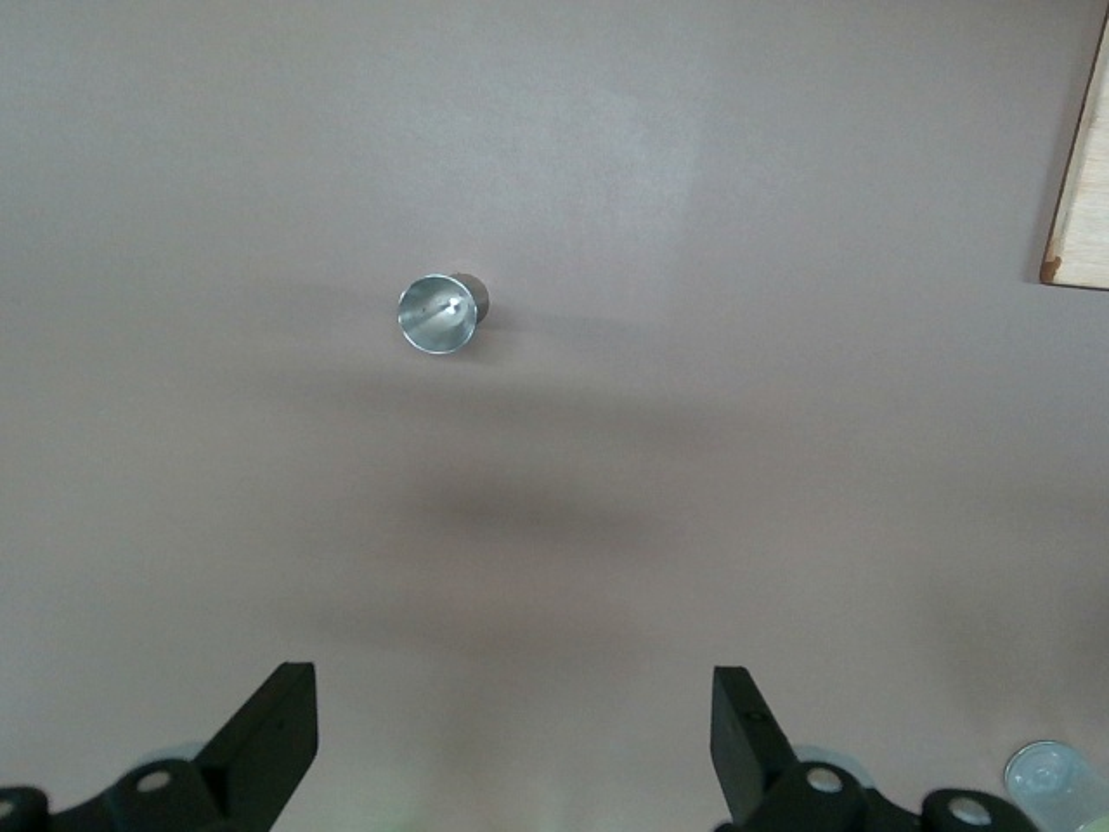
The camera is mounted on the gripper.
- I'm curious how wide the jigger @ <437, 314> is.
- 4.8 centimetres
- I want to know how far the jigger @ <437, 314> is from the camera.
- 40.9 centimetres
